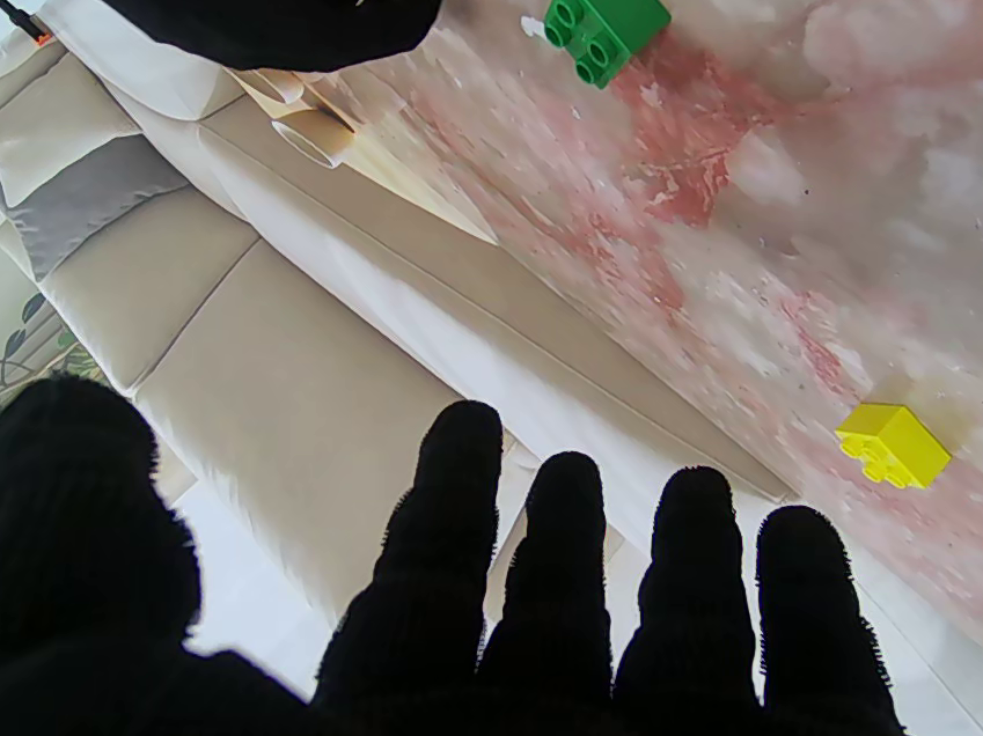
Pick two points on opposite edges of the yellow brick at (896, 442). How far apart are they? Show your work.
Real size ~ 3.4 cm
Edges: (863, 473), (919, 422)
Apparent size = sqrt((919 - 863)**2 + (473 - 422)**2) = 76 px
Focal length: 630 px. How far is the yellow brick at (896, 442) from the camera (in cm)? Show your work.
Depth = focal length * real size / apparent size = 630 * 3.4 / 76 = 28.2 cm
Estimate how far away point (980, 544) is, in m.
0.307
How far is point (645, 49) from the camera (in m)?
0.219
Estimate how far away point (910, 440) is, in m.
0.266
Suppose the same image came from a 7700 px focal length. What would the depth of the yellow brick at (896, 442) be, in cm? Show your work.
Depth = focal length * real size / apparent size = 7700 * 3.4 / 76 = 344.5 cm
